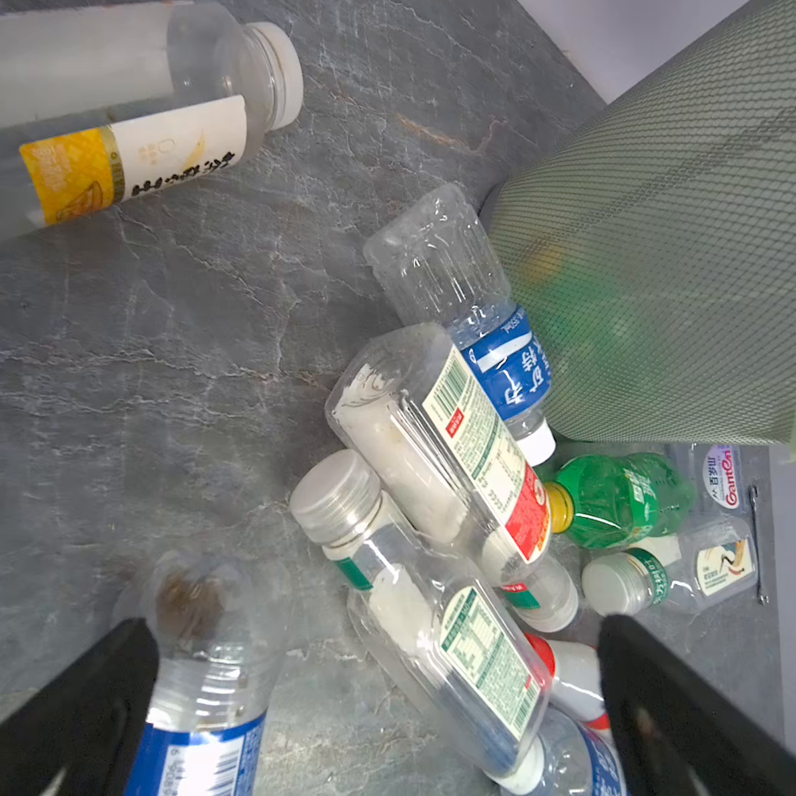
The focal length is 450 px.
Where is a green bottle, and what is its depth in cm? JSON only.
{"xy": [623, 500], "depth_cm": 30.3}
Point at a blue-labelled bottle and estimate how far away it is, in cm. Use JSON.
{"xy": [432, 257], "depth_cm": 23.2}
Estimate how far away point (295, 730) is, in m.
0.216
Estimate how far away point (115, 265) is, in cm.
19.6
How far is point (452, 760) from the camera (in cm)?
26.6
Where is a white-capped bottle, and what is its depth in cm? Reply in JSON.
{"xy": [54, 113], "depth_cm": 14.2}
